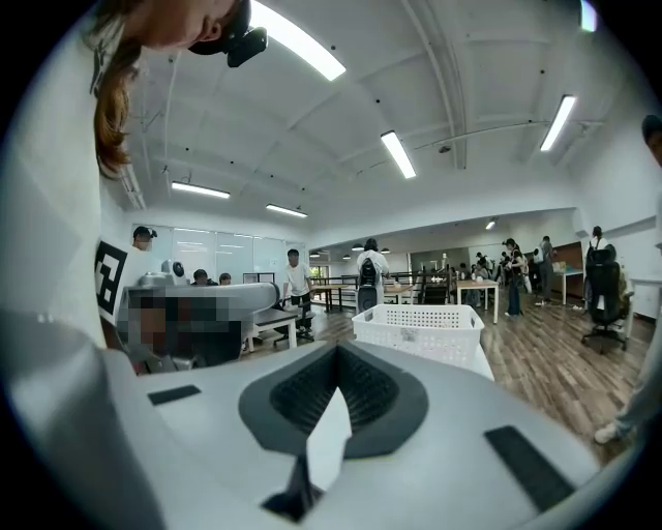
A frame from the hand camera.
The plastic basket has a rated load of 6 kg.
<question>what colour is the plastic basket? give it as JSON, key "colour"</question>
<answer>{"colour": "white"}</answer>
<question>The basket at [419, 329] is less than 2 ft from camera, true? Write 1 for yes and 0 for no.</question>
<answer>1</answer>
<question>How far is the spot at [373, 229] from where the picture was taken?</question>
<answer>around 14.3 ft</answer>
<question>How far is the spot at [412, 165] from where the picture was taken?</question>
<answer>around 7.2 ft</answer>
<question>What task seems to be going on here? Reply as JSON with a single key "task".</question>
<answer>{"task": "operating or demonstrating a robot gripper in a shared workspace"}</answer>
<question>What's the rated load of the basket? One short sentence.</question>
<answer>The basket is rated for 6 kg.</answer>
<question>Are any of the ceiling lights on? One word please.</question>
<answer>Yes</answer>
